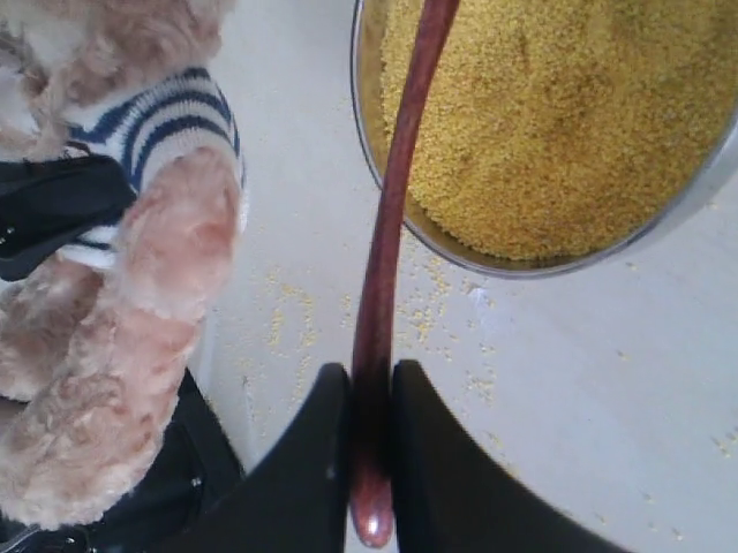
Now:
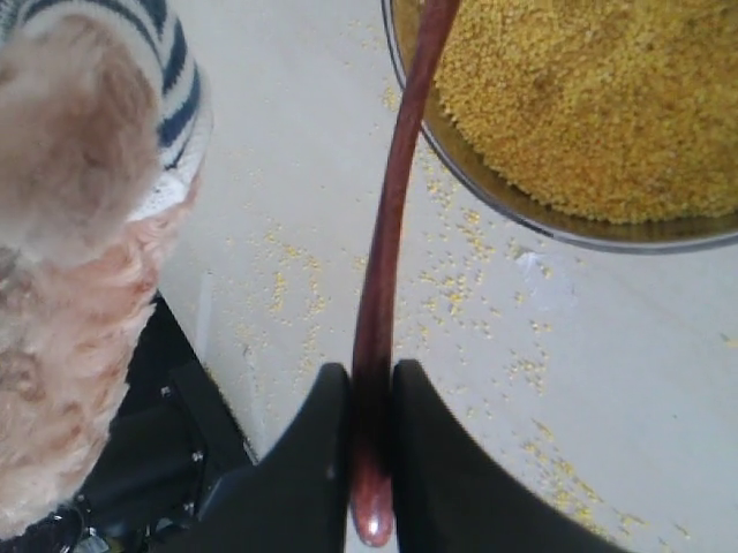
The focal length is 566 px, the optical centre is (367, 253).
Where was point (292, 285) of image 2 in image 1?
[288, 320]
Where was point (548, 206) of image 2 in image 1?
[470, 247]
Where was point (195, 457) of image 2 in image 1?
[194, 483]
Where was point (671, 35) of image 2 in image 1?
[547, 128]
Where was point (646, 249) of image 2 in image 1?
[524, 276]
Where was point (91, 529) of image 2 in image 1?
[94, 550]
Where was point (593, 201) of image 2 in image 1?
[498, 243]
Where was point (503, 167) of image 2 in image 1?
[439, 218]
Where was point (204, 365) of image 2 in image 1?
[206, 398]
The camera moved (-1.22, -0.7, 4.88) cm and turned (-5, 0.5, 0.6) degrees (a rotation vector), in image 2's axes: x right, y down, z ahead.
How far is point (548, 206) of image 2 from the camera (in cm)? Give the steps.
Same point in image 1: (470, 247)
Lens distortion: small
Without the rotation = (470, 247) rotated by (5, -0.5, -0.6) degrees = (465, 196)
Shift in x = 465 - 548 = -83 px
Pixels from centre = 465 - 367 = 98 px
Depth = (focal length * move right - pixels from centre * move ahead) / shift = (566 * (-1.22) - 98 * 4.88) / (-83) = (-690.52 - 478.24) / (-83) = -1168.76 / (-83) = 14.1 cm
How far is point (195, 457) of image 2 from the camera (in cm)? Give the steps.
Same point in image 1: (194, 483)
Lens distortion: small
Without the rotation = (194, 483) rotated by (5, -0.5, -0.6) degrees = (196, 430)
Shift in y = 430 - 457 = -27 px
Pixels from centre = 430 - 253 = 177 px
Depth = (focal length * move down - pixels from centre * move ahead) / shift = (566 * (-0.7) - 177 * 4.88) / (-27) = (-396.2 - 863.76) / (-27) = -1259.96 / (-27) = 46.7 cm
